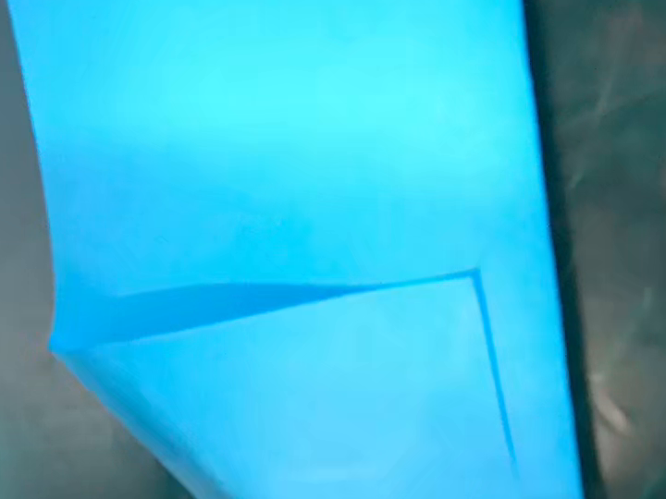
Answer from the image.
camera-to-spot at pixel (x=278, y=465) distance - 0.099 metres
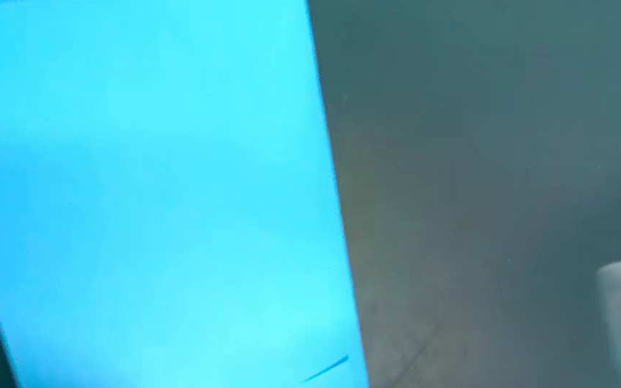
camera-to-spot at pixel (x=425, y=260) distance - 0.185 metres
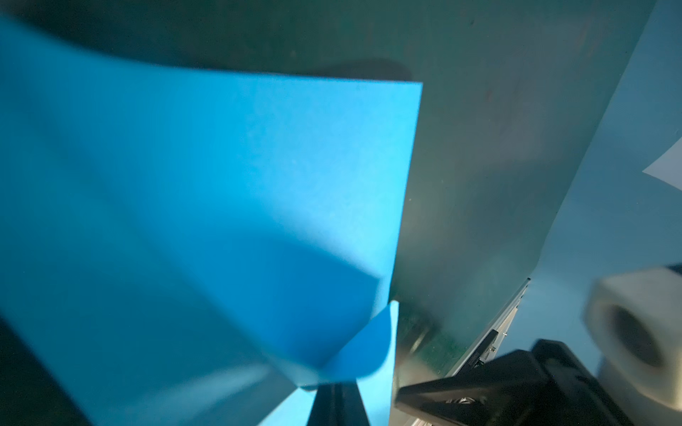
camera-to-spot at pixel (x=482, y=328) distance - 0.364 metres
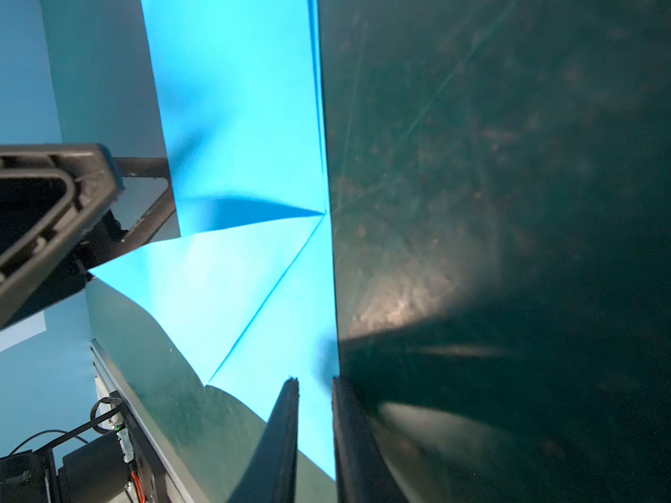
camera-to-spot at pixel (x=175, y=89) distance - 0.125 metres
